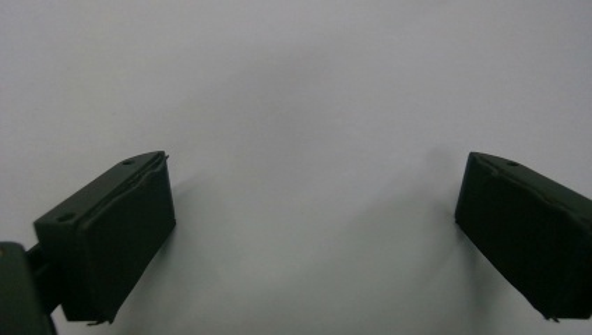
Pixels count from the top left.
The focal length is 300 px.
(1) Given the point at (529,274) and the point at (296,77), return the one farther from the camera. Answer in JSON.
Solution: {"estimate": "point at (296,77)"}
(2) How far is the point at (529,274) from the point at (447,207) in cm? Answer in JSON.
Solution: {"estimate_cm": 4}
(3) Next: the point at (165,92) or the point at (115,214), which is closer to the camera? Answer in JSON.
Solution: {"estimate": "point at (115,214)"}
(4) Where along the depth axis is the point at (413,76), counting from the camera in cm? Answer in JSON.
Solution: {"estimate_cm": 13}
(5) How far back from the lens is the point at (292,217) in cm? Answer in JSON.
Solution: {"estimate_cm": 11}
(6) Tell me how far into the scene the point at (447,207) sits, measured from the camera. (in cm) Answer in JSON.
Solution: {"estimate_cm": 11}
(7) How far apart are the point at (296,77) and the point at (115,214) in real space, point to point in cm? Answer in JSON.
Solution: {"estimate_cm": 9}
